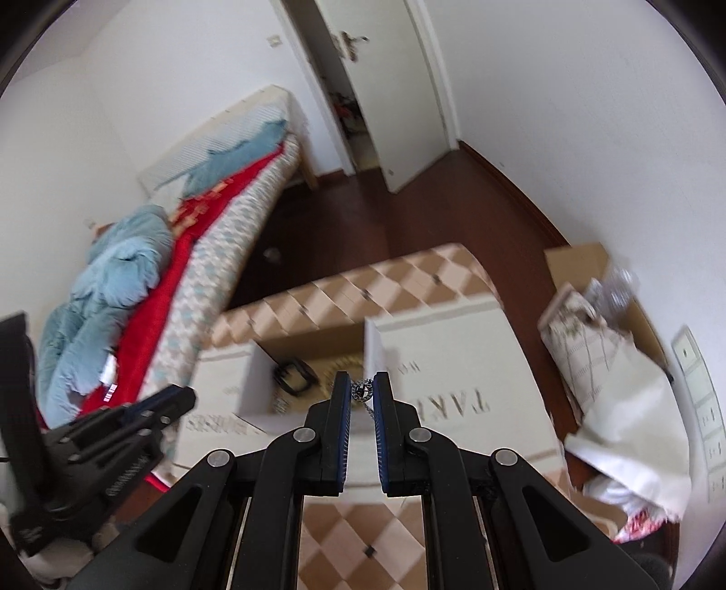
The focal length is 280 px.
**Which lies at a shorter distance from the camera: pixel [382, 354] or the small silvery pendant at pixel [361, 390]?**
It looks like the small silvery pendant at pixel [361, 390] is nearer.

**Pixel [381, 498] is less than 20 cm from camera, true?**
no

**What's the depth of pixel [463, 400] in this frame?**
It's 31 cm away.

